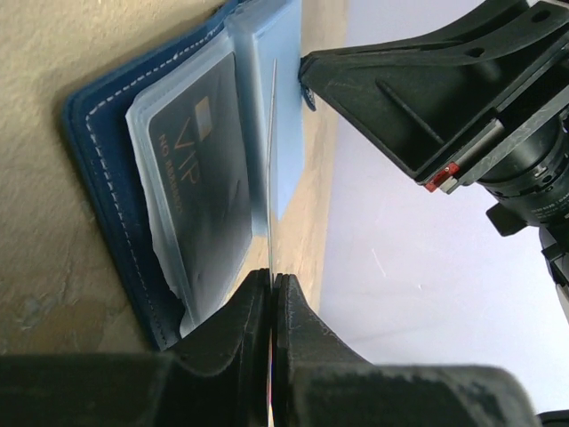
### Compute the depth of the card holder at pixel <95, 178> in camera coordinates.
83 mm, roughly.

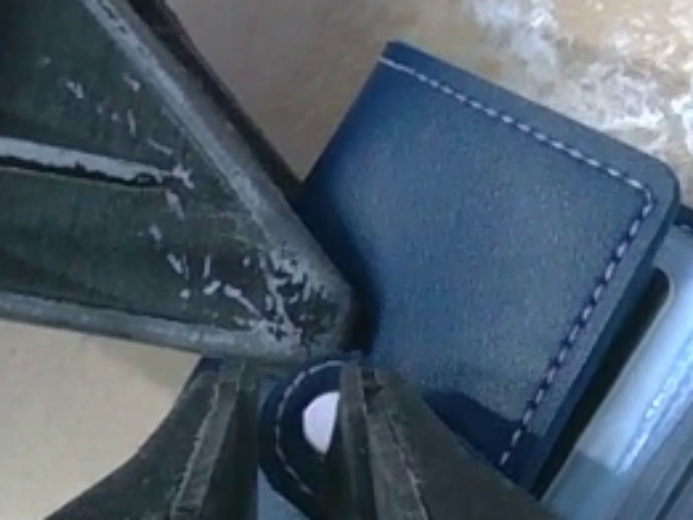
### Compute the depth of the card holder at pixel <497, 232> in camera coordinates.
158 mm, roughly.

